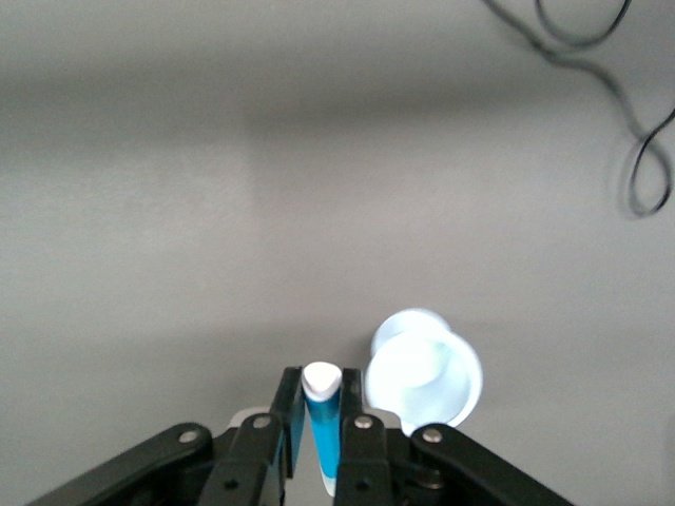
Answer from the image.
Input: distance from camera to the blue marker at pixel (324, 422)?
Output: Looks like 5.9 inches.
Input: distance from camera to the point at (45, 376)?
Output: Looks like 17.8 inches.
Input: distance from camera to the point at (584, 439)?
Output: Looks like 16.8 inches.
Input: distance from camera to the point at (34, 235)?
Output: Looks like 17.4 inches.
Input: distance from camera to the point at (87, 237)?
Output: Looks like 17.3 inches.
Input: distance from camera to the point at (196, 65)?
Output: Looks like 16.7 inches.
